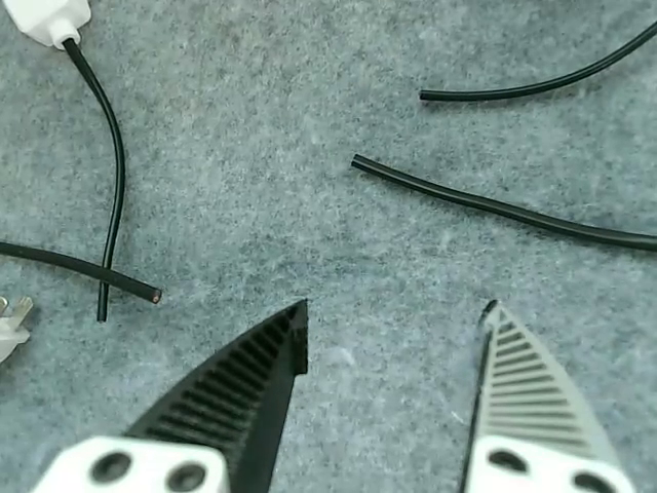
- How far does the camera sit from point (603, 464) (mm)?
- 74 millimetres
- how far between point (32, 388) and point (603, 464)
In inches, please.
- 8.3 inches
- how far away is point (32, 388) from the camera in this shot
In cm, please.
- 19.8 centimetres
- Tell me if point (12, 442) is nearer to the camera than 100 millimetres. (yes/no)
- No
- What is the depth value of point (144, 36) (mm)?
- 199 millimetres
